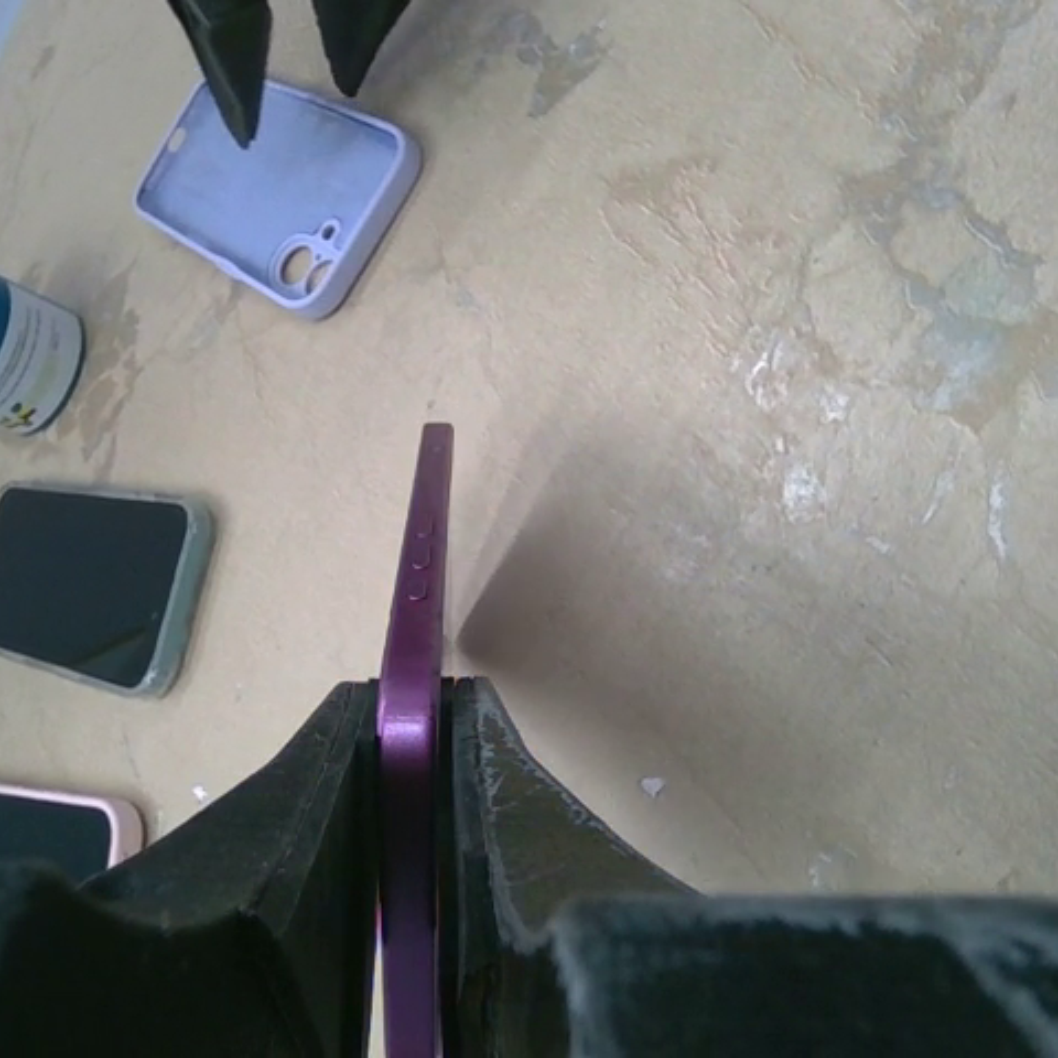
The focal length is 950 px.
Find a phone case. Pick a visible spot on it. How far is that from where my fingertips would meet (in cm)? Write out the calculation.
Where the fingertips would meet: at (418, 698), depth ~ 14.8 cm
Phone case: at (281, 208), depth ~ 36.9 cm
Ahead = object depth - fingertip depth = 36.9 - 14.8 = 22.1 cm
Right of the fingertips ~ -6.5 cm
Down from the fingertips ~ -15.4 cm
Straight-line distance = sqrt(ahead**2 + right**2 + down**2) = sqrt(22.1**2 + (-6.5)**2 + (-15.4)**2) = 27.7 cm
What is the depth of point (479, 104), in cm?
32.8
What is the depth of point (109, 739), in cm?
35.5
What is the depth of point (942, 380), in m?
0.217
